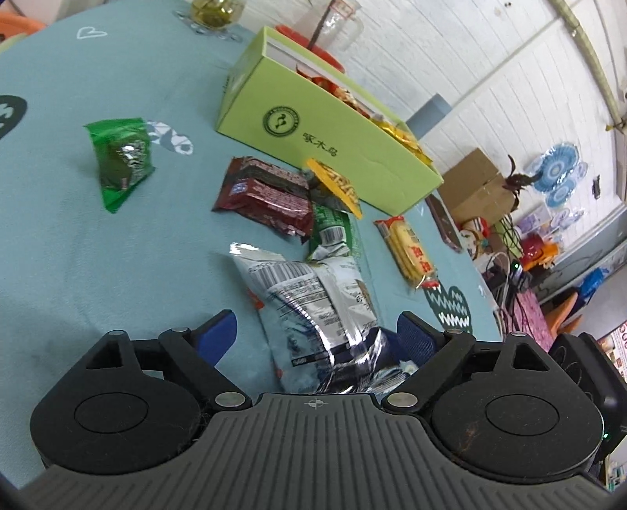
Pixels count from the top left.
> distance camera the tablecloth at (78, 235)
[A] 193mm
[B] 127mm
[B] 127mm
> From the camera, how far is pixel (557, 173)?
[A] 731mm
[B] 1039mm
[B] 1039mm
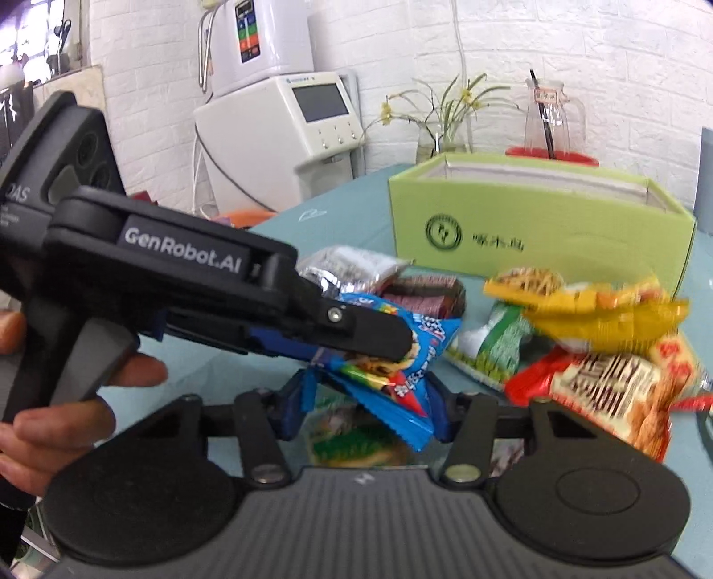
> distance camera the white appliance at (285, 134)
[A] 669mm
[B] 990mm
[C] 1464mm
[A] 669mm
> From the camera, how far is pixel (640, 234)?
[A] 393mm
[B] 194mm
[B] 194mm
